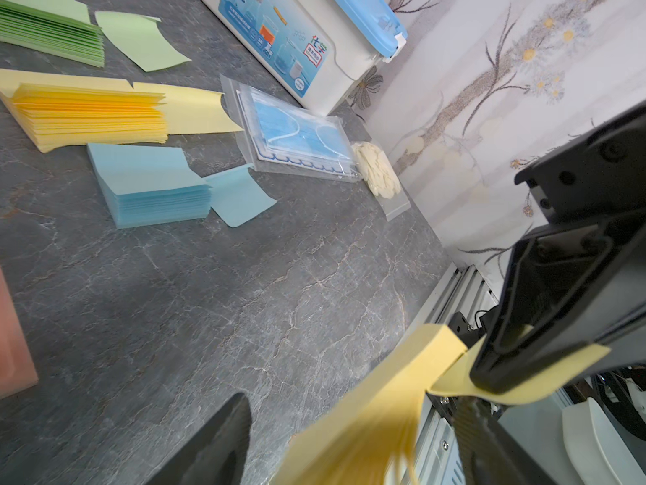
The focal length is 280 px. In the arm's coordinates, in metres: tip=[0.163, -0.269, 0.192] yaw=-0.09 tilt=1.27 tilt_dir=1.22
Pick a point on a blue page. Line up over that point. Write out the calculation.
Blue page: pixel (240, 200)
Spot straight below the gripper: (187, 460)
Gap right in the image ~ -0.026 m (as if seen from straight overhead; perspective puts the point's pixel right of the landing spot)
Gap up in the image ~ 0.236 m
Image right, in the arm's axes = (cos(yaw), sin(yaw)) = (cos(-0.09), sin(-0.09)) = (0.996, -0.090)
Image up, in the arm's axes = (-sin(yaw), cos(yaw)) = (0.090, 0.996)
Move = gap right * image right + gap up * image up = -0.026 * (0.996, -0.090) + 0.236 * (0.090, 0.996) = (-0.005, 0.237) m
New position = tip + move = (0.163, -0.269) + (-0.005, 0.237) = (0.158, -0.032) m
Length of the move = sqrt((-0.005)**2 + 0.237**2) = 0.237 m
Lined up to begin with (within 0.02 m)? 0.237 >= 0.02, so no
